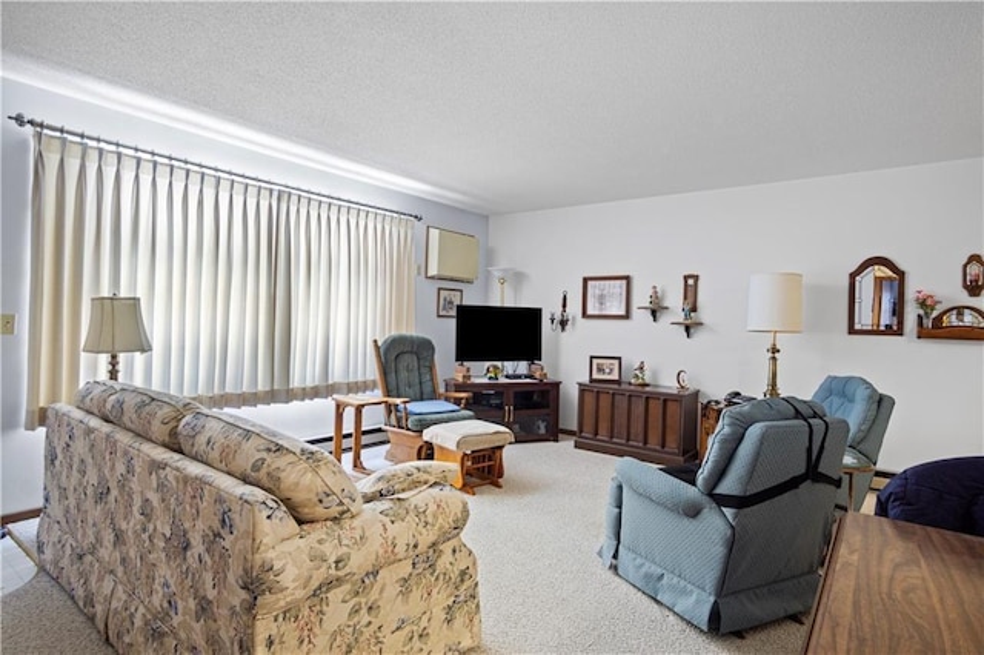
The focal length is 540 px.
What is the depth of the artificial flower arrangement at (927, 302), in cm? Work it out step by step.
Edges: (914, 294), (936, 308)
True size ≈ 19.4 cm
Apparent size = √((936 - 914)² + (308 - 294)²) = 26 px
Depth = focal length · true size / apparent size = 540 · 19.4 / 26 = 402.9 cm
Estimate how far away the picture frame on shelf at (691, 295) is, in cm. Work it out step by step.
Edges: (691, 273), (689, 313)
True size ≈ 38.9 cm
Apparent size = √((691 - 689)² + (313 - 273)²) = 40 px
Depth = focal length · true size / apparent size = 540 · 38.9 / 40 = 525.1 cm
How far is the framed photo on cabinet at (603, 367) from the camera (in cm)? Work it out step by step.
Edges: (589, 369), (621, 369)
True size ≈ 33.5 cm
Apparent size = 621 - 589 = 32 px
Depth = focal length · true size / apparent size = 540 · 33.5 / 32 = 565.3 cm
